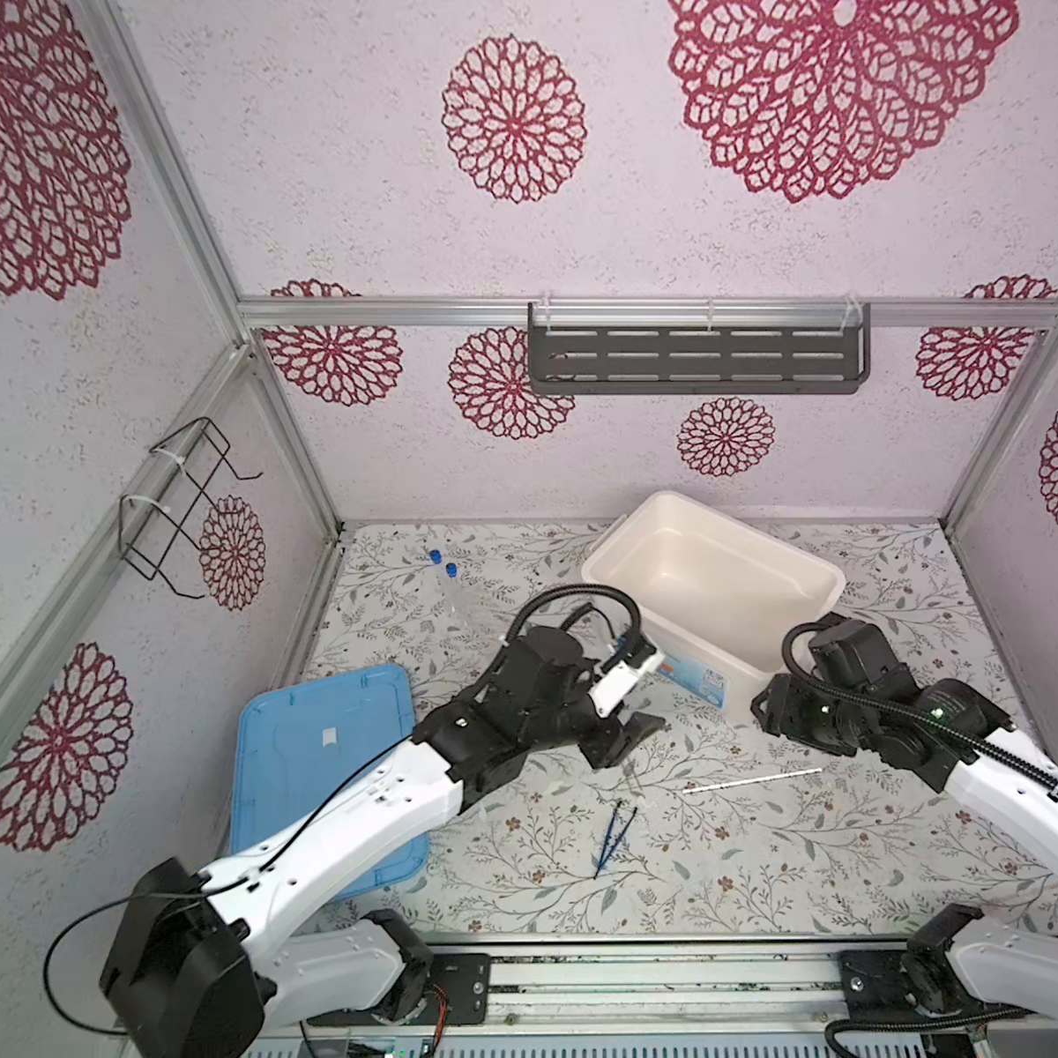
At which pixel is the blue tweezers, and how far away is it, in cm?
(607, 848), 85.7 cm
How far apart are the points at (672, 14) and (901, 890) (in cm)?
105.5
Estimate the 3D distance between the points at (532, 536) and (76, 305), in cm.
71.1
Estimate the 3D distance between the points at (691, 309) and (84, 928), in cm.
91.6
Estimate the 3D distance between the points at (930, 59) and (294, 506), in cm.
111.8
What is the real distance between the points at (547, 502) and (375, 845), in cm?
84.2
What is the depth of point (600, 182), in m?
0.831
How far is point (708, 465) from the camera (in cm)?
120.5
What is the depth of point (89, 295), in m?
0.702
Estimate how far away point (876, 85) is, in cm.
76.0
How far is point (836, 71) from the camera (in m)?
0.749
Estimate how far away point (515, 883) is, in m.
0.833
